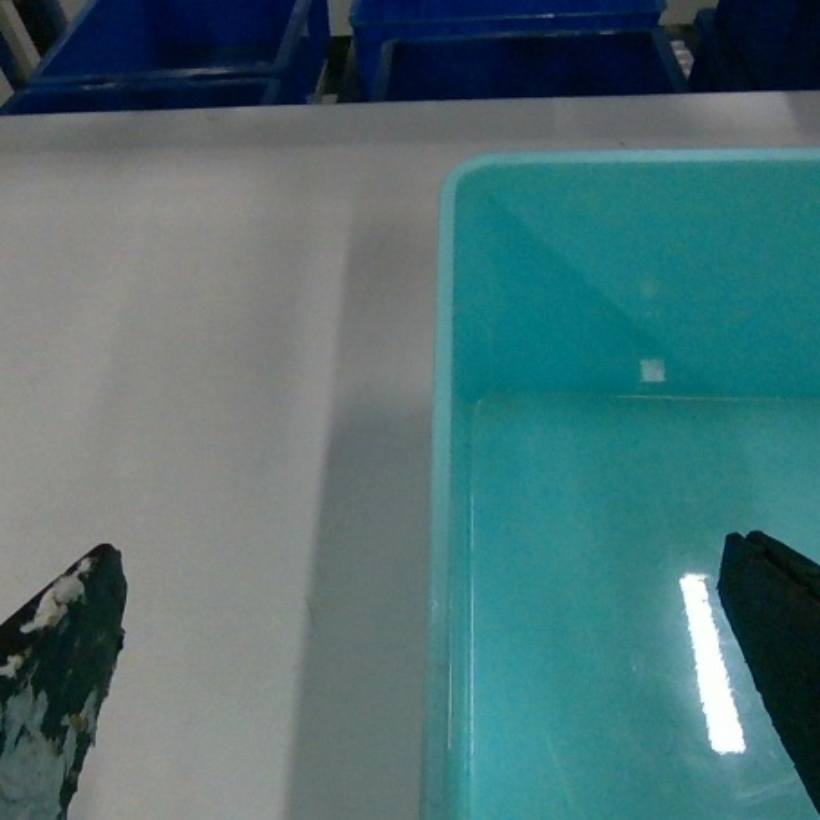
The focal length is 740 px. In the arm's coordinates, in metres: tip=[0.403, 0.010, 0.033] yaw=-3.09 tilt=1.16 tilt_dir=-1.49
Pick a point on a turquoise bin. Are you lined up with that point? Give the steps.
Turquoise bin: at (683, 333)
Spot straight below the gripper: (430, 633)
Gap right in the image ~ 0.084 m
Gap up in the image ~ 0.105 m
Image right, in the arm's axes = (cos(yaw), sin(yaw)) = (cos(-3.09), sin(-3.09)) = (-0.999, -0.052)
Image up, in the arm's axes = (-sin(yaw), cos(yaw)) = (0.052, -0.999)
Move = gap right * image right + gap up * image up = 0.084 * (-0.999, -0.052) + 0.105 * (0.052, -0.999) = (-0.078, -0.109) m
Goal = tip + move = (0.403, 0.010) + (-0.078, -0.109) = (0.325, -0.099) m
Distance to move = sqrt((-0.078)**2 + (-0.109)**2) = 0.134 m
Lined up (within 0.02 m)? 0.134 >= 0.02, so no
